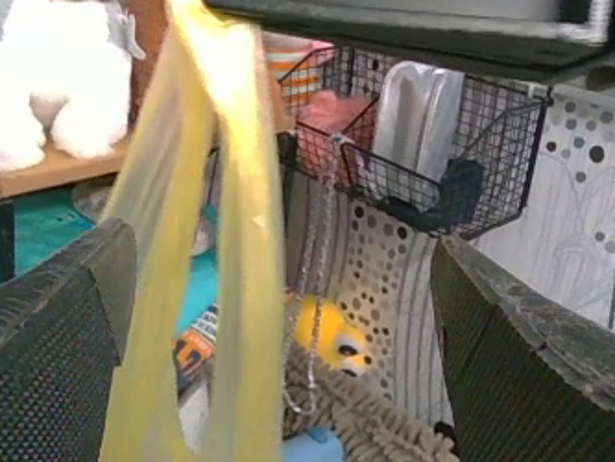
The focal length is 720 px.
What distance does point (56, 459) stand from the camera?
0.106m

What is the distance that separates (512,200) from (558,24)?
61.5 cm

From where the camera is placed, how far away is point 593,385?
7.8 centimetres

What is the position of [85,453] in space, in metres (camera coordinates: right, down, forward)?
(-0.037, 0.037, 0.121)

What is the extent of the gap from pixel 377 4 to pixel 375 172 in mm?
514

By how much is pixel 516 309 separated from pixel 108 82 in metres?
0.480

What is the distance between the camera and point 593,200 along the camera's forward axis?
696mm

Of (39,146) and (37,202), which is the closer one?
(39,146)

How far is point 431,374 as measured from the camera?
901 mm

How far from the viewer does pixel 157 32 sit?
1.861 feet

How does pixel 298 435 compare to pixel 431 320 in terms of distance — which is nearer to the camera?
pixel 298 435

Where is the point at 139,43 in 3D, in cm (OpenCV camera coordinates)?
(-13.3, -14.8, 55.5)

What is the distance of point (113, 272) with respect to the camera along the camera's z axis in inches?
5.25

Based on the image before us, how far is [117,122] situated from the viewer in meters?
0.547

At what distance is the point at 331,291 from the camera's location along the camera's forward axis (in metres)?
0.992

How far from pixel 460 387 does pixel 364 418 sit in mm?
686

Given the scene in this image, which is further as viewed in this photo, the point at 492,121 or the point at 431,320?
the point at 431,320

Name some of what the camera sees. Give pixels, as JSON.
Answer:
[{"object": "trash bag", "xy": [198, 268]}]
